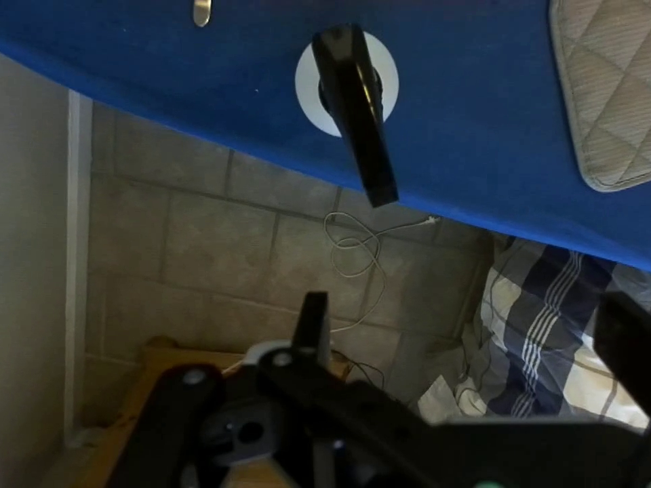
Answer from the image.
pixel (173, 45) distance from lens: 17.2 inches
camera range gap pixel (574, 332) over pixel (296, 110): 15.3 inches
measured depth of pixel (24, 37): 17.5 inches
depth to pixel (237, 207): 55.9 inches
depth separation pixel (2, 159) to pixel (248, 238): 15.5 inches
